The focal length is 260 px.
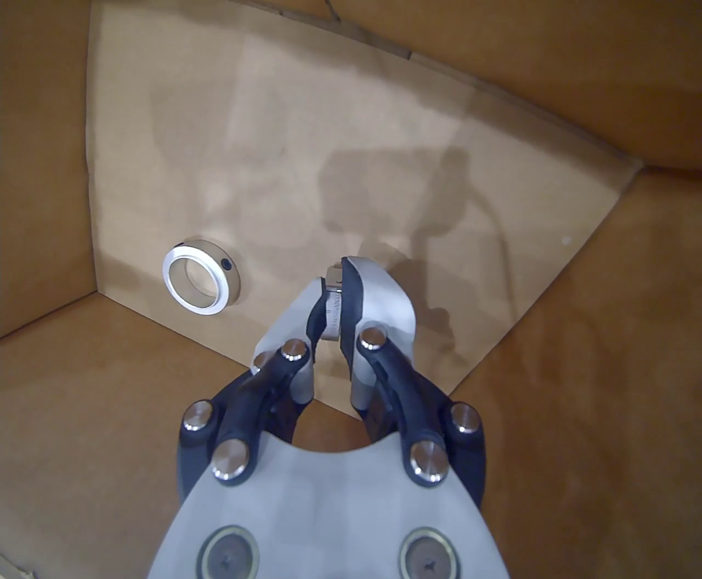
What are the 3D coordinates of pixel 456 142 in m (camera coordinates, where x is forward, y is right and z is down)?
(0.111, 0.050, -0.060)

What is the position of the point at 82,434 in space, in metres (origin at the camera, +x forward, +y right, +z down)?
(0.133, -0.144, 0.087)

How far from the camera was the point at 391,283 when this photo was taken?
96mm

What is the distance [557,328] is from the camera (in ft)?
0.350

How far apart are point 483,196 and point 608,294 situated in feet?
0.203

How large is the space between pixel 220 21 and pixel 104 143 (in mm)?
106

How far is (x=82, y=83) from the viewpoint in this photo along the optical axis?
139 millimetres

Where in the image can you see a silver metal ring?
(202, 279)

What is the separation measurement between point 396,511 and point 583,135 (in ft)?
0.478

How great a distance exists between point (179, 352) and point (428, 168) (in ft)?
0.695

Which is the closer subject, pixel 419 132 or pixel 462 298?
pixel 419 132

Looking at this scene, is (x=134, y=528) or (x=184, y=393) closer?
(x=134, y=528)

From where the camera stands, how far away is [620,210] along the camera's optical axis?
100mm

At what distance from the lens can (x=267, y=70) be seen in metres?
0.116

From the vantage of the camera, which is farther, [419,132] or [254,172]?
[254,172]

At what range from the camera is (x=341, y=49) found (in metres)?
0.106

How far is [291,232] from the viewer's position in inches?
5.81

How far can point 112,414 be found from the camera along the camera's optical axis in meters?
0.148
